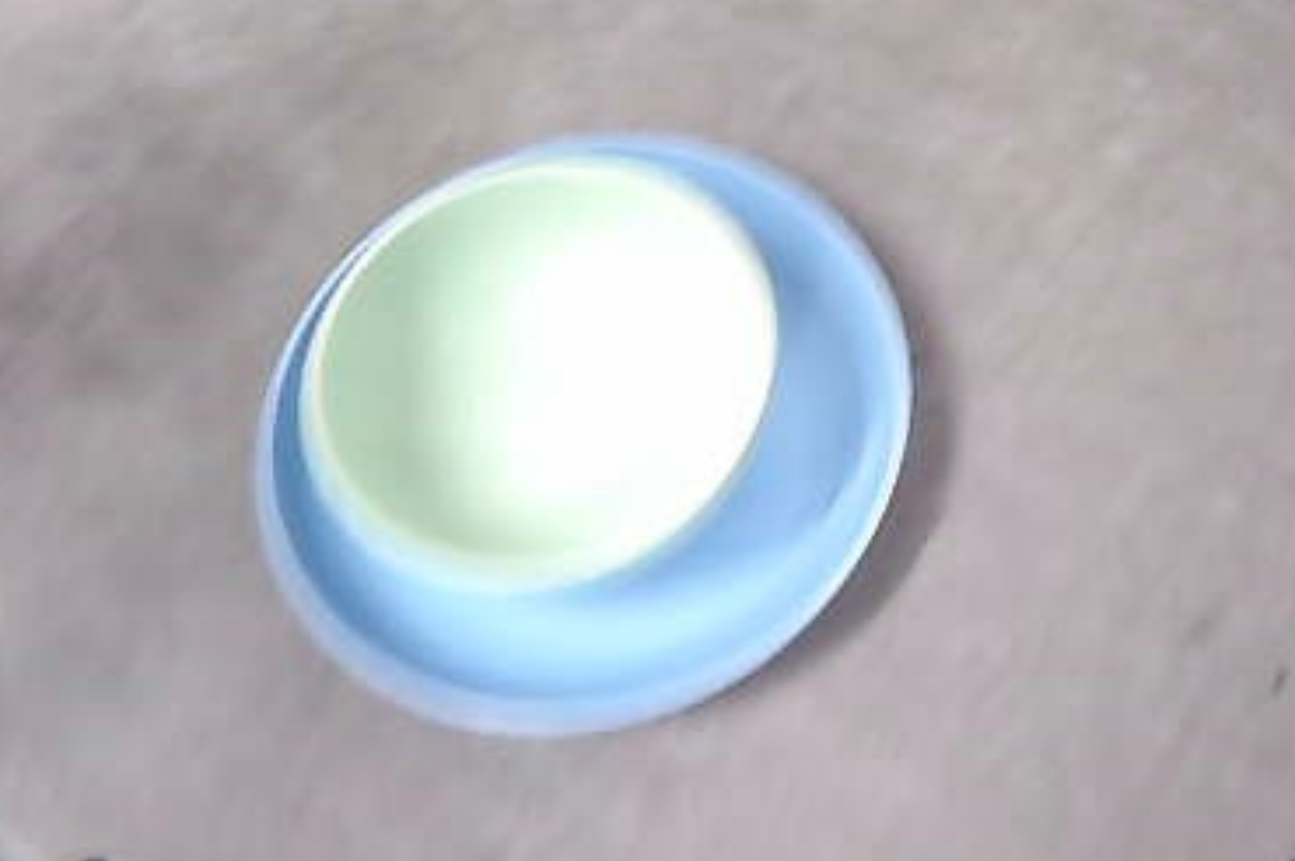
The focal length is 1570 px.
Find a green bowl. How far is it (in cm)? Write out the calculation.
Location: (540, 369)
Opposite edges: (306, 372), (771, 372)
Span in pixels = 771 - 306 = 465 px
Physical span ≈ 13.5 cm
Depth = focal length * physical span / span in pixels = 1570 * 13.5 / 465 = 45.6 cm
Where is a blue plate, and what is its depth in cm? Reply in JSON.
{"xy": [624, 649], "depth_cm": 45.9}
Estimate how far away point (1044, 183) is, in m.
0.51
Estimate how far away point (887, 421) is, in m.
0.47
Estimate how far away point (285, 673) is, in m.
0.48
